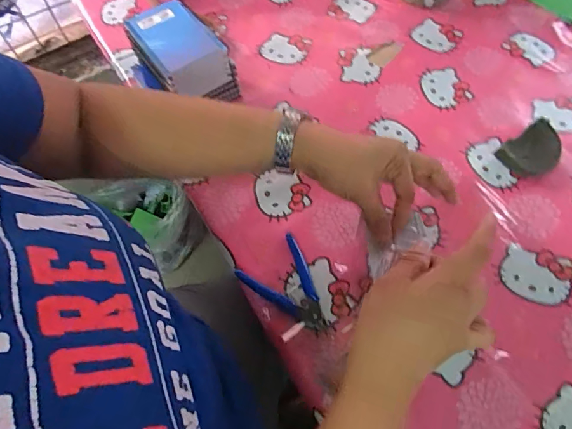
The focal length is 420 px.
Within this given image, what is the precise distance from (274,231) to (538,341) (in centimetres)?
32.5

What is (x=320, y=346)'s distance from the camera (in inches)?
18.11

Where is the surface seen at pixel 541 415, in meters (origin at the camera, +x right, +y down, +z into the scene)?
(0.258, 0.203, 0.414)

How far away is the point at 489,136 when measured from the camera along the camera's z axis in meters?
0.601

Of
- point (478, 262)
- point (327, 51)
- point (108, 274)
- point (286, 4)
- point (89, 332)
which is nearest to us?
point (89, 332)

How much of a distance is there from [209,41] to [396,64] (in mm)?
309

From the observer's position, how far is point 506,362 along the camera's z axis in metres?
0.439

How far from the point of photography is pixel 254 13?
2.517 ft

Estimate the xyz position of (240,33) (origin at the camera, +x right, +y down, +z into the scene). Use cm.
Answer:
(-8.0, -32.0, 74.0)

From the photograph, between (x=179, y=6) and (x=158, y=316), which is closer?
(x=158, y=316)

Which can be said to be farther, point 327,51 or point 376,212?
point 327,51

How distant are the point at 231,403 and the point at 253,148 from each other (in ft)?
0.722

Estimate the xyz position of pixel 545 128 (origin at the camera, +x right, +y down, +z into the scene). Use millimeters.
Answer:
(357, -118, 565)

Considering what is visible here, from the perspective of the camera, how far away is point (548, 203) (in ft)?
1.763

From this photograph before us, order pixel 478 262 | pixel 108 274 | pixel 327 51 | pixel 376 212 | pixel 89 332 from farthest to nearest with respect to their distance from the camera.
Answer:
1. pixel 327 51
2. pixel 376 212
3. pixel 478 262
4. pixel 108 274
5. pixel 89 332

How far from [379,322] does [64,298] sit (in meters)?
0.198

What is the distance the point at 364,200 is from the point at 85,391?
0.252 m

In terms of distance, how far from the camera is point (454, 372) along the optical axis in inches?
17.25

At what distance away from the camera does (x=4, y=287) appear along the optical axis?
0.198 m

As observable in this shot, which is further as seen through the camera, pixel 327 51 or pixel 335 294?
pixel 327 51

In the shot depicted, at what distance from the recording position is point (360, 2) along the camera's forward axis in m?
0.763

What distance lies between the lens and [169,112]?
369 millimetres

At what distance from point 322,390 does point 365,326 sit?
0.172 metres
